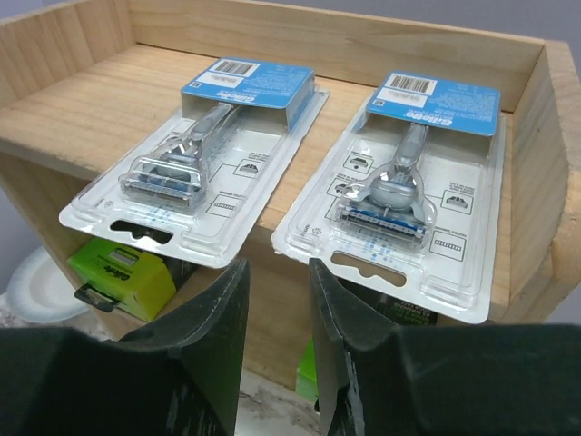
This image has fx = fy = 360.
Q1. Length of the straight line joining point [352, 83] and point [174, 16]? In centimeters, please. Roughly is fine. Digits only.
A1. 19

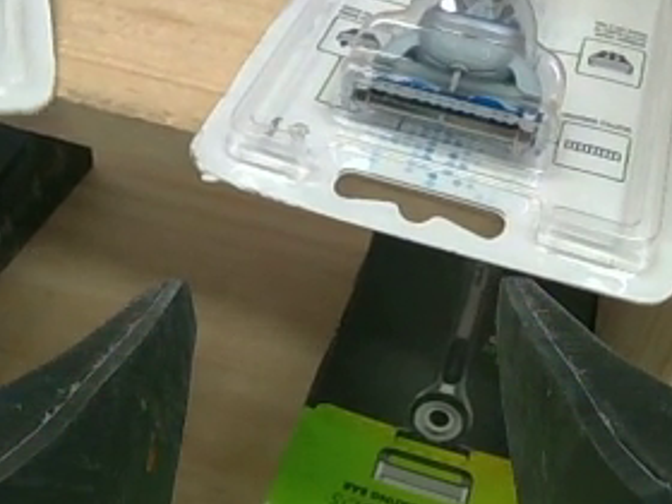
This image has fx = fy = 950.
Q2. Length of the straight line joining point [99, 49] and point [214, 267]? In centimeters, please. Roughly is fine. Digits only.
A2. 24

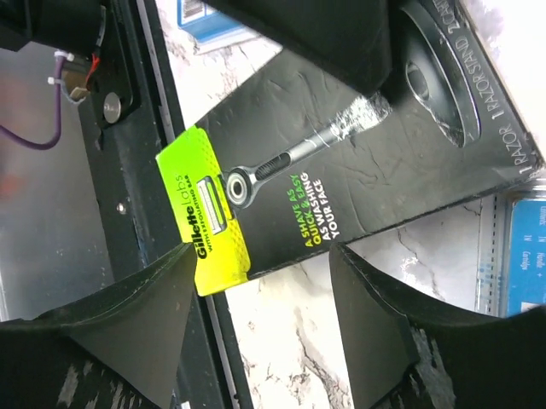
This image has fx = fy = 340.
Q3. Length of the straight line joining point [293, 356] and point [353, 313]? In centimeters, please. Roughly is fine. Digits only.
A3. 15

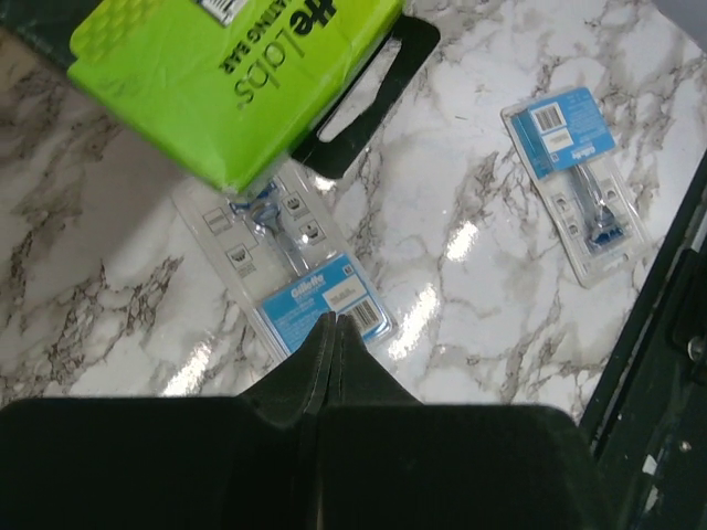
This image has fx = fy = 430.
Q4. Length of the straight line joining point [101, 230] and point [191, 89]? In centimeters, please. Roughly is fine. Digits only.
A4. 28

